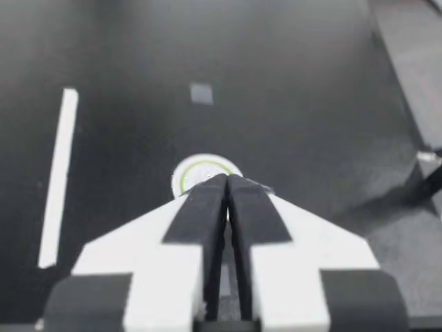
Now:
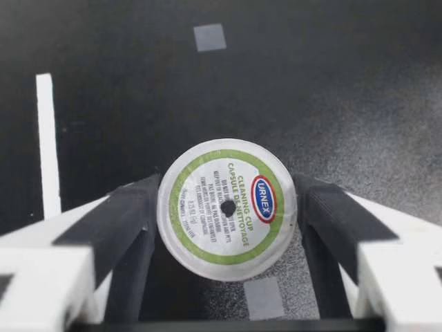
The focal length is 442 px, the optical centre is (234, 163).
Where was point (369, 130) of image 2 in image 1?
[308, 171]
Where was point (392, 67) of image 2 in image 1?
[328, 135]
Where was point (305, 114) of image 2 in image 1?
[265, 152]
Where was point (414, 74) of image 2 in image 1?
[342, 142]
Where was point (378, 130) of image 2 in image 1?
[314, 172]
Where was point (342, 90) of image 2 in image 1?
[292, 142]
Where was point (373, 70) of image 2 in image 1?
[315, 134]
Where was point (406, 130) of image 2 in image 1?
[334, 176]
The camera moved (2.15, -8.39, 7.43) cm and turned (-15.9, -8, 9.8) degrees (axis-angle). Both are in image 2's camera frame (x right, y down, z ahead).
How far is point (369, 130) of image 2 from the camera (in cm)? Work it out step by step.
Match in image 1: (308, 171)
Lens distortion: small
Without the rotation = (308, 171) rotated by (15.9, 8, -9.8) degrees = (367, 25)
Disparity in y = 25 - 130 = -105 px
Pixels from centre = 25 - 163 = -138 px
Depth = (focal length · move down - pixels from centre · move ahead) / disparity = (442 · (-8.39) - (-138) · 7.43) / (-105) = (-3708.38 - (-1025.34)) / (-105) = -2683.04 / (-105) = 25.6 cm
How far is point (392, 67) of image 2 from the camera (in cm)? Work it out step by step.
Match in image 1: (328, 135)
Lens distortion: small
Without the rotation = (328, 135) rotated by (15.9, 8, -9.8) degrees = (385, -21)
Disparity in y = -21 - 67 = -88 px
Pixels from centre = -21 - 163 = -184 px
Depth = (focal length · move down - pixels from centre · move ahead) / disparity = (442 · (-8.39) - (-184) · 7.43) / (-88) = (-3708.38 - (-1367.12)) / (-88) = -2341.26 / (-88) = 26.6 cm
